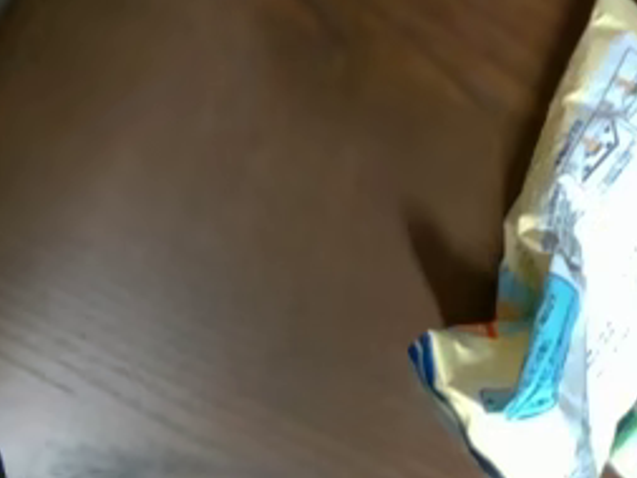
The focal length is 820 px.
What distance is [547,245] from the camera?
31.2 cm

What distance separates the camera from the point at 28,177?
33.9cm

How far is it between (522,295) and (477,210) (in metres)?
0.044

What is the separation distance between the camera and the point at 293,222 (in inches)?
13.90

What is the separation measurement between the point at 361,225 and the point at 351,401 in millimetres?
77

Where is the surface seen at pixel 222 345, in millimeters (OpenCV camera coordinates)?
(-40, 45, 353)

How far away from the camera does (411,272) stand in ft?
1.184

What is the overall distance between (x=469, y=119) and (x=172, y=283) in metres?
0.147

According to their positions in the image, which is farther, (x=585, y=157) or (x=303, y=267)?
(x=303, y=267)

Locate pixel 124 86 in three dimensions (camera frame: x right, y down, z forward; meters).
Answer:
(-0.079, -0.063, 0.341)

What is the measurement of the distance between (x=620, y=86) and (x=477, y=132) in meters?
0.067

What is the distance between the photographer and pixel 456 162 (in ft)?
1.182

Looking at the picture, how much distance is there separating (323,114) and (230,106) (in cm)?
4.0

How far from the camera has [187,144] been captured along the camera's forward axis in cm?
34.5

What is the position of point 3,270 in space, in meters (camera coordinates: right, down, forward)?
(-0.126, 0.012, 0.340)

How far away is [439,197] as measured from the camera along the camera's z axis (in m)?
0.360

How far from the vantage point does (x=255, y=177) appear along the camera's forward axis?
13.77 inches

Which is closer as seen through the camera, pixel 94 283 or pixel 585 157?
pixel 585 157

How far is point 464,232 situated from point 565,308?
0.240ft

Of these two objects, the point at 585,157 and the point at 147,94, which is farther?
the point at 147,94

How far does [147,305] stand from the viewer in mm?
348
